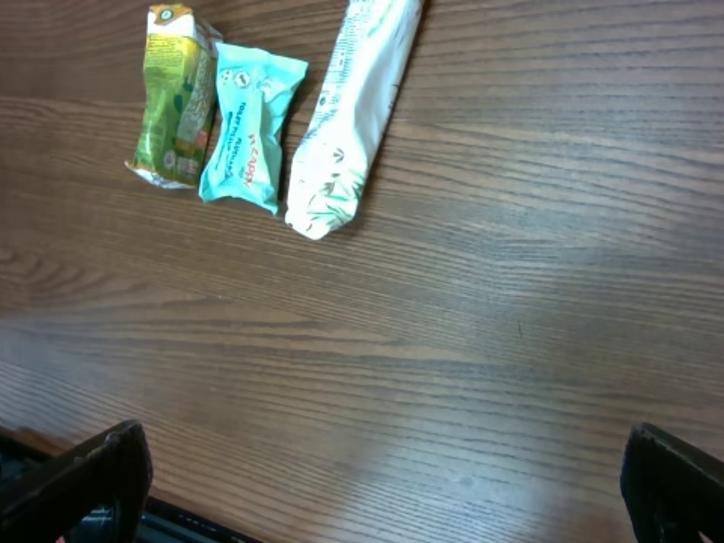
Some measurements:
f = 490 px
Q1. Taking horizontal pixel position as a number rising toward the right, does the white squeeze tube score higher than the yellow-green packet at <184, 38>?
(1) no (2) yes
A1. 2

Q2. If the photo were cut vertically halfway between the yellow-green packet at <184, 38> and the white squeeze tube, would the yellow-green packet at <184, 38> be on the right or left piece?
(1) right (2) left
A2. 2

